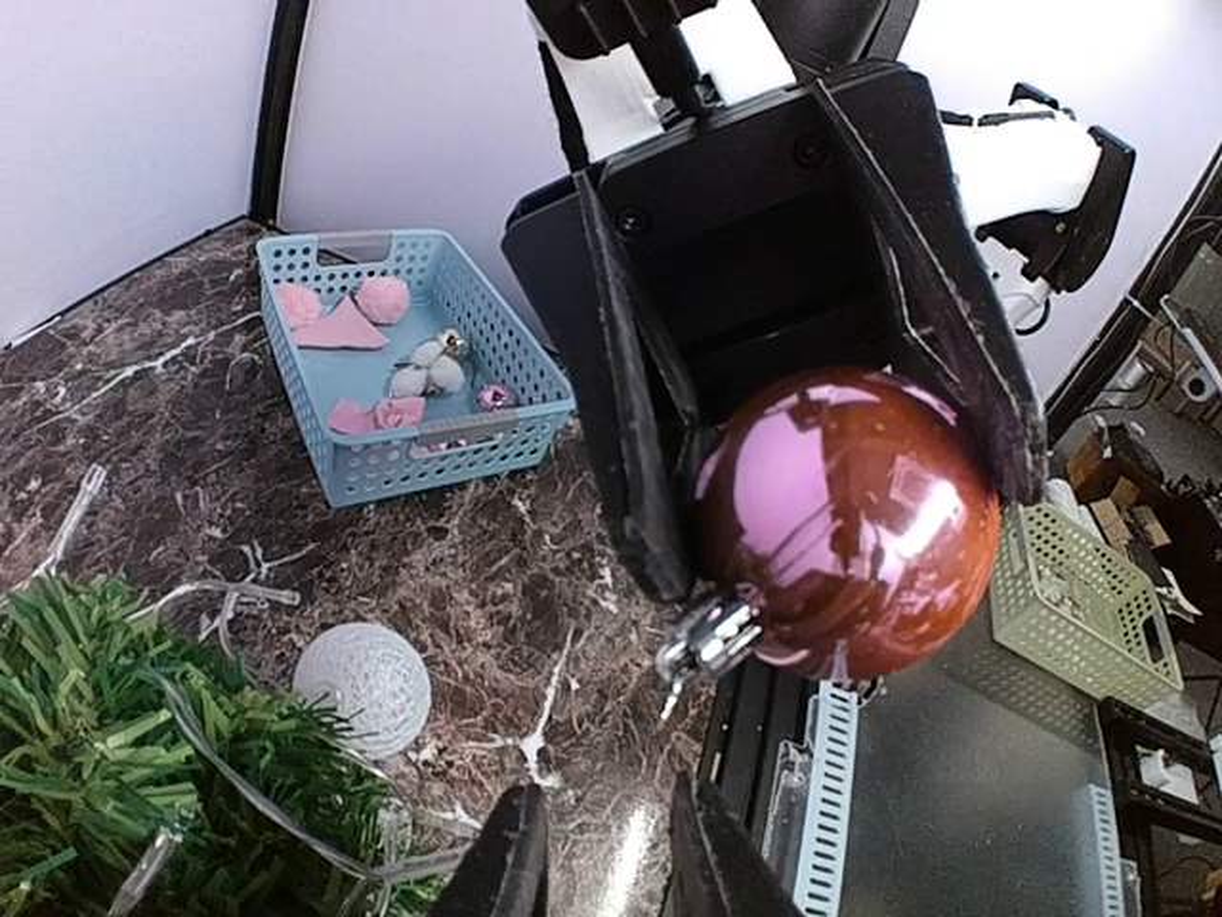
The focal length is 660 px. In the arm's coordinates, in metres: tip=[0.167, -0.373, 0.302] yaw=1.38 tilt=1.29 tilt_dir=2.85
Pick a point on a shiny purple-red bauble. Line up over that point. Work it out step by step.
Shiny purple-red bauble: pixel (850, 511)
Going straight down, the gripper lands: below the picture
Error right in the picture ≈ 0.013 m
Error up in the picture ≈ 0.020 m
Picture right, in the arm's axes = (cos(yaw), sin(yaw)) = (cos(1.38), sin(1.38)) = (0.190, 0.982)
Picture up, in the arm's axes = (-sin(yaw), cos(yaw)) = (-0.982, 0.190)
Move = error right × picture right + error up × picture up = 0.013 × (0.190, 0.982) + 0.020 × (-0.982, 0.190) = (-0.017, 0.017) m
New position = tip + move = (0.167, -0.373) + (-0.017, 0.017) = (0.150, -0.356) m
Distance to move = √((-0.017)² + 0.017²) = 0.024 m
Already lined up (within 0.02 m)? 0.024 ≥ 0.02, so no
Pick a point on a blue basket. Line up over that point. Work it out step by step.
Blue basket: pixel (388, 463)
Going straight down, the gripper lands: below the picture
Error right in the picture ≈ -0.080 m
Error up in the picture ≈ 0.308 m
Picture right, in the arm's axes = (cos(yaw), sin(yaw)) = (cos(1.38), sin(1.38)) = (0.190, 0.982)
Picture up, in the arm's axes = (-sin(yaw), cos(yaw)) = (-0.982, 0.190)
Move = error right × picture right + error up × picture up = -0.080 × (0.190, 0.982) + 0.308 × (-0.982, 0.190) = (-0.318, -0.020) m
New position = tip + move = (0.167, -0.373) + (-0.318, -0.020) = (-0.151, -0.393) m
Distance to move = √((-0.318)² + (-0.020)²) = 0.319 m
Already lined up (within 0.02 m)? 0.319 ≥ 0.02, so no
